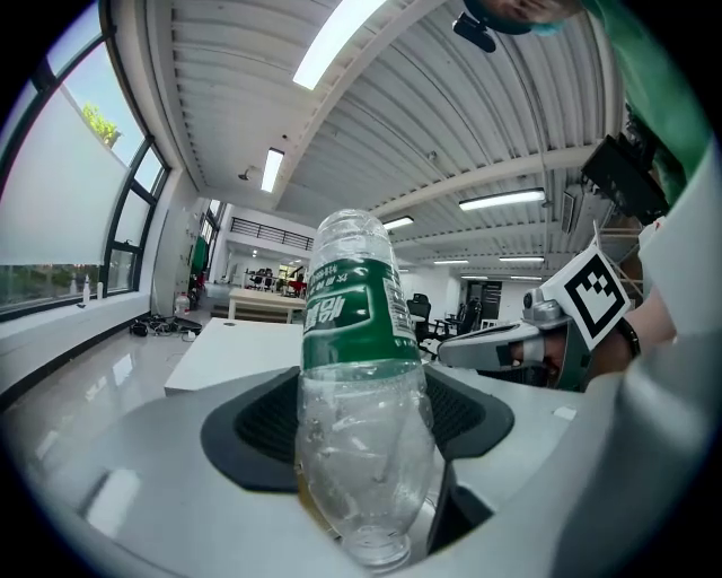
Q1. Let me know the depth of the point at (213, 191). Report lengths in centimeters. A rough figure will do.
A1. about 281 centimeters

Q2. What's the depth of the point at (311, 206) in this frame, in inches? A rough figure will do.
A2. about 146 inches

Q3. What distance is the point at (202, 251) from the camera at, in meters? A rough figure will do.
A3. about 2.99 meters

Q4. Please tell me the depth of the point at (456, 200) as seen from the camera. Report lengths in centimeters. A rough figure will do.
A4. about 253 centimeters

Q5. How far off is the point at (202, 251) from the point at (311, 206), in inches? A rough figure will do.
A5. about 109 inches

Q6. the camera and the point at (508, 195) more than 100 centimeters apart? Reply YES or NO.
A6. YES

